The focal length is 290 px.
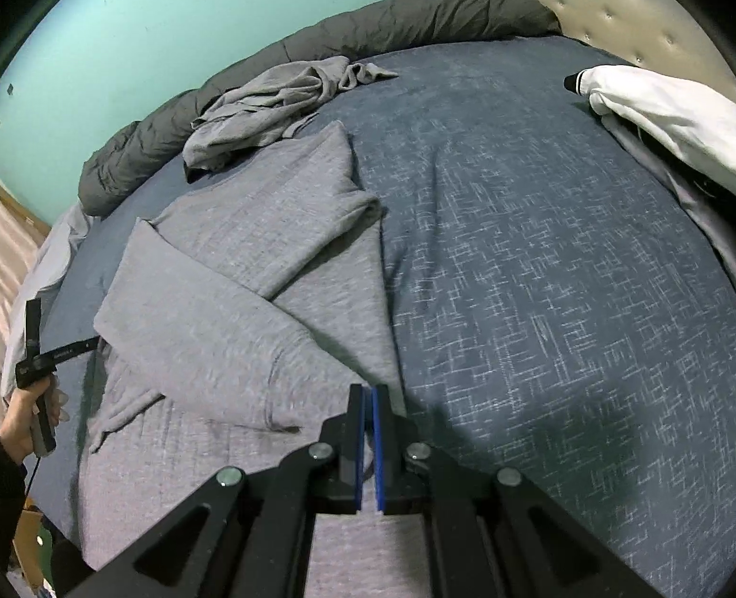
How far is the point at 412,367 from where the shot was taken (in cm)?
17.6

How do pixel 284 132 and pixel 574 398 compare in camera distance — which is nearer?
pixel 574 398

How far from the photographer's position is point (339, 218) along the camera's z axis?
0.24m

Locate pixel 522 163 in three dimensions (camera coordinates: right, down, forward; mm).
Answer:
(154, -139, 242)

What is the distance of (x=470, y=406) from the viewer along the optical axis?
0.486 ft

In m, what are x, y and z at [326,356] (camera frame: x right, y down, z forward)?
(-0.025, 0.034, 0.168)

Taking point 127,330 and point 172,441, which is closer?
point 172,441

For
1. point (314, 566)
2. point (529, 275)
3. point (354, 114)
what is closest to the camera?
point (314, 566)

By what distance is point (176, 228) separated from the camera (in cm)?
38.1

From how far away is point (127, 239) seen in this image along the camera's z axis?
0.50 m

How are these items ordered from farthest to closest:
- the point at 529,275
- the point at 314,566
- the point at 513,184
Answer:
the point at 513,184 > the point at 529,275 > the point at 314,566

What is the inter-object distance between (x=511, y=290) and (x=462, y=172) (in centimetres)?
14.4

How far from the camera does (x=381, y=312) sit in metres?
0.20

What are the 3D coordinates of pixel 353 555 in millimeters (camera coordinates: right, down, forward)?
(-8, 138, 112)

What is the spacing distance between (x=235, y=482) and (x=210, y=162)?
21.53 inches

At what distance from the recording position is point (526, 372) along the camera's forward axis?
0.14m

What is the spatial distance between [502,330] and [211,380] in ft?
0.66

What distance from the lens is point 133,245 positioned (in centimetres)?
41.1

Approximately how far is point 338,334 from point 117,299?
0.41 meters

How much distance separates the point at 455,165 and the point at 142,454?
1.423 feet

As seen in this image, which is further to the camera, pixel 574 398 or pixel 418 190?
pixel 418 190

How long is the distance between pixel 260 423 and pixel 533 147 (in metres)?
0.36

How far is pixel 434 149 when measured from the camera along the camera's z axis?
0.29 metres
